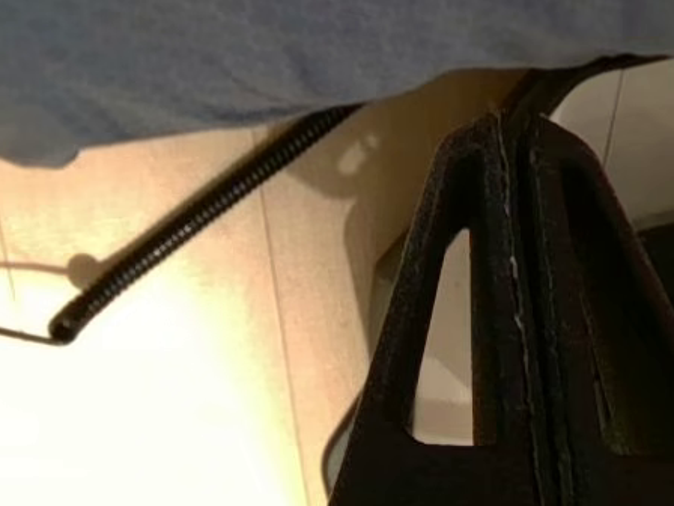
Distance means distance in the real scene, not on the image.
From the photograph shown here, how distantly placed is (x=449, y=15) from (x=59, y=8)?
0.085m

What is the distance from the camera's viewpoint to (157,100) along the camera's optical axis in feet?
0.789

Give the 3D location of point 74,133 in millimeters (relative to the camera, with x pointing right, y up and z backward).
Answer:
(-65, 31, -252)

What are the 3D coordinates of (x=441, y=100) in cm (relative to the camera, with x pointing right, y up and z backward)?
(8.4, 12.2, -77.2)

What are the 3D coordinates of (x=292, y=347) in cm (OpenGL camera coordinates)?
(-3.5, -7.6, -83.2)

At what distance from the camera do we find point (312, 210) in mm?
790

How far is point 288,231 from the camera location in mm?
794

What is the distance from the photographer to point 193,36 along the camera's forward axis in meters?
0.216

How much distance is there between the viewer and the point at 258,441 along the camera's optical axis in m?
0.862

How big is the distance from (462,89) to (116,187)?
0.914 ft

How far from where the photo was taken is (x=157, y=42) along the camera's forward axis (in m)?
0.215

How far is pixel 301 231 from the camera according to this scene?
0.795 metres

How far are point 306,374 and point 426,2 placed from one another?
648mm

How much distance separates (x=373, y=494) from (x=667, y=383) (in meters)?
0.030

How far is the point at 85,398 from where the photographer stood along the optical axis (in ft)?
2.713

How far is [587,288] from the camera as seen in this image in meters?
0.101

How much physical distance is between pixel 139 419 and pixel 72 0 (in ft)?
2.214
